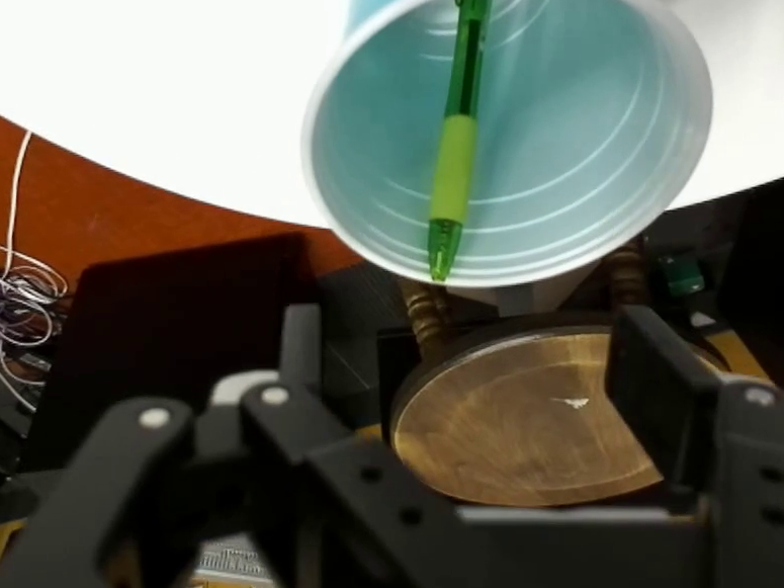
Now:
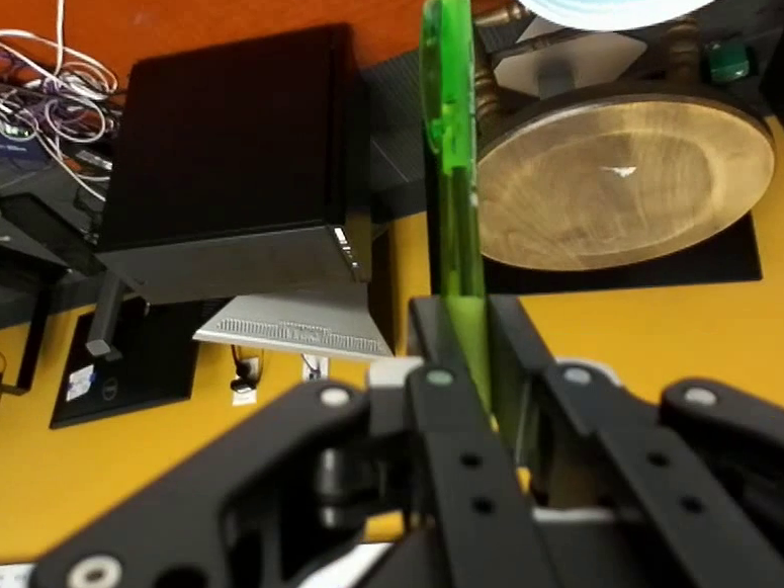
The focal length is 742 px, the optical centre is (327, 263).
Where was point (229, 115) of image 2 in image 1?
[175, 324]
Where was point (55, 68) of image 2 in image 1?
[3, 272]
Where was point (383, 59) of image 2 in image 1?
[340, 267]
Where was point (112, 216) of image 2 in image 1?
[40, 430]
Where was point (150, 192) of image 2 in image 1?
[84, 405]
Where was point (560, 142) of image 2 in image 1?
[503, 372]
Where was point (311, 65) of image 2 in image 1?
[262, 274]
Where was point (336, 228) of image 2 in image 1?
hidden
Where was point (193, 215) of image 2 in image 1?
hidden
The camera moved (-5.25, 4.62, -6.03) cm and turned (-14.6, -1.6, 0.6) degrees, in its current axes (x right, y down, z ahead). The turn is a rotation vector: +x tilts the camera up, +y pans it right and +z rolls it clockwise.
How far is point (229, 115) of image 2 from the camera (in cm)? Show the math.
Same point in image 1: (175, 324)
Lens distortion: small
Without the rotation = (175, 324) rotated by (14.6, 1.6, -0.6) degrees = (195, 135)
Disparity in x = 195 - 229 = -34 px
Pixels from centre = 195 - 327 = -132 px
Depth = (focal length * move right - pixels from centre * move ahead) / disparity = (742 * (-5.25) - (-132) * (-6.03)) / (-34) = (-3895.5 - 795.96) / (-34) = -4691.46 / (-34) = 138.0 cm
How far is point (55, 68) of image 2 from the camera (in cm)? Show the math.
Same point in image 1: (3, 272)
Lens distortion: small
Without the rotation = (3, 272) rotated by (14.6, 1.6, -0.6) degrees = (18, 84)
Disparity in x = 18 - 55 = -37 px
Pixels from centre = 18 - 327 = -309 px
Depth = (focal length * move right - pixels from centre * move ahead) / disparity = (742 * (-5.25) - (-309) * (-6.03)) / (-37) = (-3895.5 - 1863.27) / (-37) = -5758.77 / (-37) = 155.6 cm
